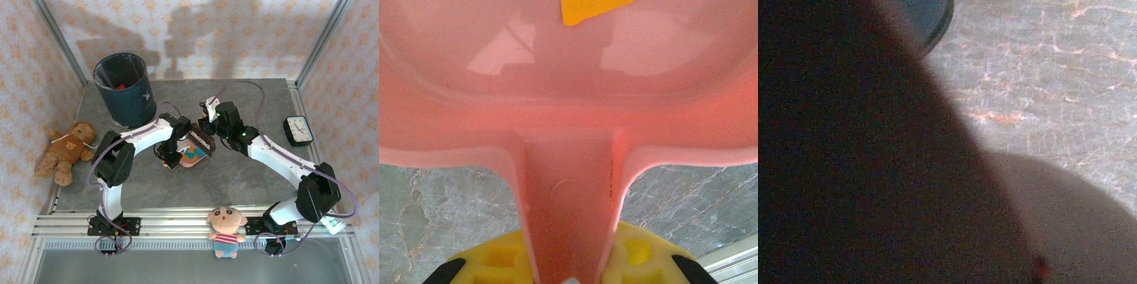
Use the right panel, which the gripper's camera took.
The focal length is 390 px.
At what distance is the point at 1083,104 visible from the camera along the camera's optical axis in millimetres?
355

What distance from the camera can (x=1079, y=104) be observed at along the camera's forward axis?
1.169ft

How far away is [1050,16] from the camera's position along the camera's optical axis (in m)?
0.425

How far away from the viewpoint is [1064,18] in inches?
16.50

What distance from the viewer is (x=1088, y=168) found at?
32.2 cm

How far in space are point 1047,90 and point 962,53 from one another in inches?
4.06

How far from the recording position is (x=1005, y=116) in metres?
0.365

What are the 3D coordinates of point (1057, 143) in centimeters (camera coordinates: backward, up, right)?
(-34.0, -0.1, 9.8)

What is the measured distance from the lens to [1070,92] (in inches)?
14.42

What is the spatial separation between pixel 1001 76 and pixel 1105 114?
0.356 feet

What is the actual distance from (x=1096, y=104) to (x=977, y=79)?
0.120m

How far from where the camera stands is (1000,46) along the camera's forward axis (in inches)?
16.27

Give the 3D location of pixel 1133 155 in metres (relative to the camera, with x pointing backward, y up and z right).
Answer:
(-0.320, -0.012, 0.159)

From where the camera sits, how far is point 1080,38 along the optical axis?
0.400 meters

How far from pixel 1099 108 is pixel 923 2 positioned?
20.1cm

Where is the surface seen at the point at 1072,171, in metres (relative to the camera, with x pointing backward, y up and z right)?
(-0.323, -0.025, 0.106)
